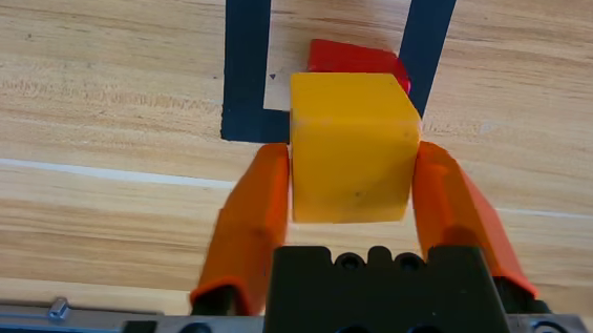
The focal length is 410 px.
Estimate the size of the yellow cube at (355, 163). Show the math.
Real span ≈ 5.4 cm
Opposite edges: (355, 73), (355, 222)
Apparent span = 222 - 73 = 149 px
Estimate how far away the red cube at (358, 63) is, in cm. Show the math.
Real span ≈ 4.7 cm
Opposite edges: (309, 51), (409, 76)
Apparent span = sqrt((409 - 309)^2 + (76 - 51)^2) = 103 px
Distance from the camera = focal length * real span / apparent span = 410 * 4.7 / 103 = 18.7 cm
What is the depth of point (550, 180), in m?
0.236
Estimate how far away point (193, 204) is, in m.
0.235
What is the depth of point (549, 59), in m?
0.201
